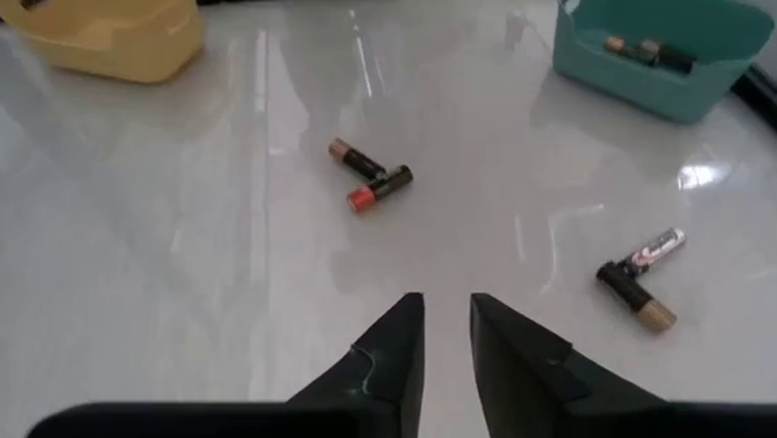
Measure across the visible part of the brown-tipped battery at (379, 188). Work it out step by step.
Physical size ≈ 5.0 cm
Edge pixels: (350, 205), (409, 171)
Apparent size = √((409 − 350)² + (205 − 171)²) = 68 px
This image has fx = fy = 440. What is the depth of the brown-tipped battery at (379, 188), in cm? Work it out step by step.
Depth = focal length × physical size ÷ apparent size = 440 × 5.0 ÷ 68 = 32.4 cm
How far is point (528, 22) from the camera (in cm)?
45.5
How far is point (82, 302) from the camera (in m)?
0.27
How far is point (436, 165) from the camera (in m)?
0.33
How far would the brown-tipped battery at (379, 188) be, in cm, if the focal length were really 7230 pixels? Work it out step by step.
Depth = focal length × physical size ÷ apparent size = 7230 × 5.0 ÷ 68 = 531.6 cm
